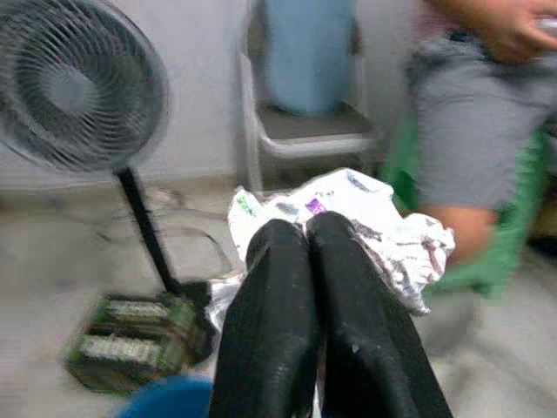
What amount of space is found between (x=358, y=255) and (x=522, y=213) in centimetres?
97.5

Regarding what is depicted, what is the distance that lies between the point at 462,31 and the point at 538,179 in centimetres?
40.3

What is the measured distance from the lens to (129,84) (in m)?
0.556

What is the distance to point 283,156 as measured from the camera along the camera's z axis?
101.2cm

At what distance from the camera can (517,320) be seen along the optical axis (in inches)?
36.73

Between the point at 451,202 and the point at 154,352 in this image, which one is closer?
the point at 451,202

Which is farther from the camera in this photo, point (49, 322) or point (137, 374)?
point (49, 322)

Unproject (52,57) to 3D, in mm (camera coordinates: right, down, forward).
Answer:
(-332, -221, 517)

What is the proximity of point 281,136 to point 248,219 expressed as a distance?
93.7cm

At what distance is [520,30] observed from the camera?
0.559 meters

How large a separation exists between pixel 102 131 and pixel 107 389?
2.029 feet

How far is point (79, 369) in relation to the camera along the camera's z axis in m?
0.786

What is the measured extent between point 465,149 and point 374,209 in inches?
22.99

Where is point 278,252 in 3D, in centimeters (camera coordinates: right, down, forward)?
(0.0, 0.9, 7.1)

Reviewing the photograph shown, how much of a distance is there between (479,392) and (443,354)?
100 mm

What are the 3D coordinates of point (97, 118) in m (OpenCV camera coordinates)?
(-0.287, -0.140, 0.557)

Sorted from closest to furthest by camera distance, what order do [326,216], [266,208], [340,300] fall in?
[340,300], [326,216], [266,208]

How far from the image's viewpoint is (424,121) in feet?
2.220

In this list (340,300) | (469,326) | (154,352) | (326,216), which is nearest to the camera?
(340,300)

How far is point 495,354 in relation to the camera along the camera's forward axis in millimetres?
860

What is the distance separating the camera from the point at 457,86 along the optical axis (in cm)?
64.5

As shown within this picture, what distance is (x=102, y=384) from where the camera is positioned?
81.7cm
